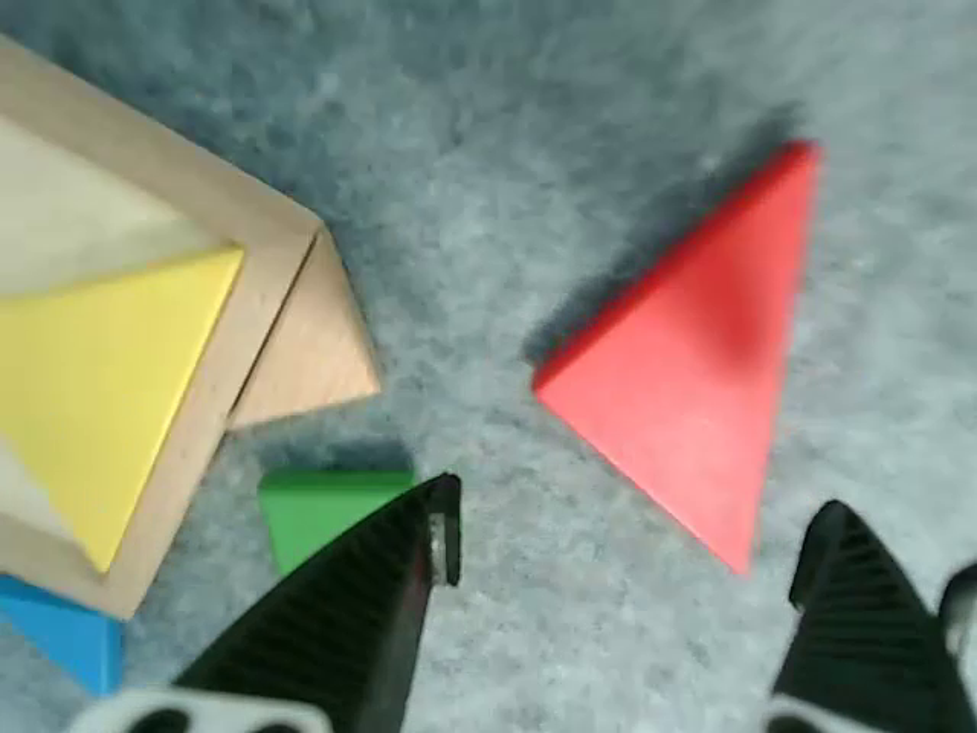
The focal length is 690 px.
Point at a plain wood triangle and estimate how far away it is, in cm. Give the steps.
Location: (313, 342)
Edge pixels: (275, 327), (376, 375)
Size in pixels = √((376 - 275)² + (375 - 327)²) = 112 px
Physical size ≈ 2.2 cm
Distance from the camera = focal length · physical size / size in pixels = 690 · 2.2 / 112 = 13.6 cm
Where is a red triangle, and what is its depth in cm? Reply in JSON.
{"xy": [695, 367], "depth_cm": 13.5}
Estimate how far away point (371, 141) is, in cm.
12.6
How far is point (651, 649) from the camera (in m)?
0.183
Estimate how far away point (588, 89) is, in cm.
12.1
